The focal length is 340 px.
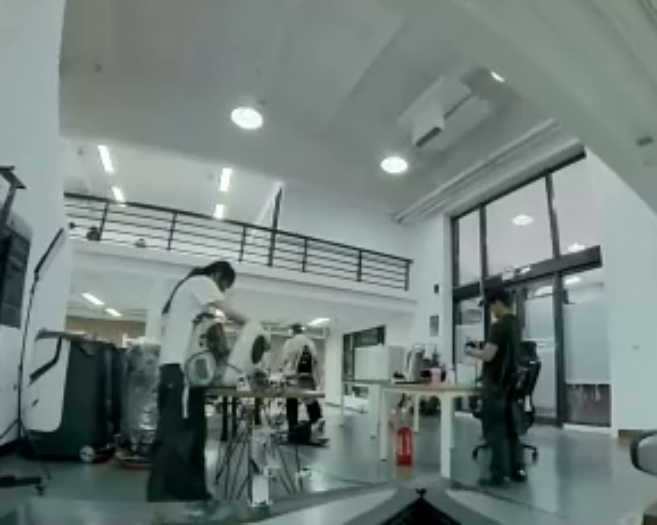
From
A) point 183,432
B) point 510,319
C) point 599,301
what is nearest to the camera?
point 183,432

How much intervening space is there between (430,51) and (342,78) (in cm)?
146.2

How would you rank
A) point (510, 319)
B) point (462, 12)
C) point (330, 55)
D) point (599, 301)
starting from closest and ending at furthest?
point (462, 12) < point (510, 319) < point (599, 301) < point (330, 55)

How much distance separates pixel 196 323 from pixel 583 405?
506.2cm

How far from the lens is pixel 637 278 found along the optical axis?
3.26 metres

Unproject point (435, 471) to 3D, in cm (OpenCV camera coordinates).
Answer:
(87.6, 183.8, 253.4)

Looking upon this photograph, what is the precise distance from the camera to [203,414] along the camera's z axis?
74.98 inches

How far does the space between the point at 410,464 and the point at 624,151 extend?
3.22 meters

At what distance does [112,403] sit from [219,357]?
1889 millimetres

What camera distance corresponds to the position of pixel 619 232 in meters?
3.60

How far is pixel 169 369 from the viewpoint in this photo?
6.182ft

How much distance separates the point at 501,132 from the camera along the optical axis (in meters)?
5.38

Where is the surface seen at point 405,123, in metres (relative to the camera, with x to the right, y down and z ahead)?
(1.287, -2.514, 5.947)

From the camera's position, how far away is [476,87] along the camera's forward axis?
5.11 meters

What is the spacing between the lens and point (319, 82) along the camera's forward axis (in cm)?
558.2

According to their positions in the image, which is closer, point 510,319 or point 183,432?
point 183,432

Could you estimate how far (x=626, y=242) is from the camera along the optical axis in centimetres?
348.9

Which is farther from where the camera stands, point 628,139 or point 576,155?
point 576,155

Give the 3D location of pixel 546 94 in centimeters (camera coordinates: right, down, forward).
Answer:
(117.5, -102.4, 164.4)

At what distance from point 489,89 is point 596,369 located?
15.676ft

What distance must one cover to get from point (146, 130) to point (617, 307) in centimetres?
827.6

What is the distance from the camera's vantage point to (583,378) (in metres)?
3.88
